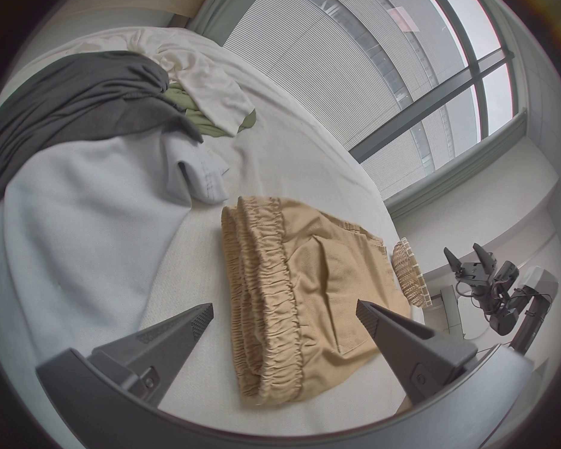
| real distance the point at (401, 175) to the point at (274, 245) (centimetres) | 181 |
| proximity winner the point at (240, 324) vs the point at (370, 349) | point at (240, 324) |
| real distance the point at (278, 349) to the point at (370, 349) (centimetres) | 12 |
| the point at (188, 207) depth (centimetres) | 12 |
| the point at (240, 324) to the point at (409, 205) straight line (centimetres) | 209 |
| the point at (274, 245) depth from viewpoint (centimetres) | 11 |
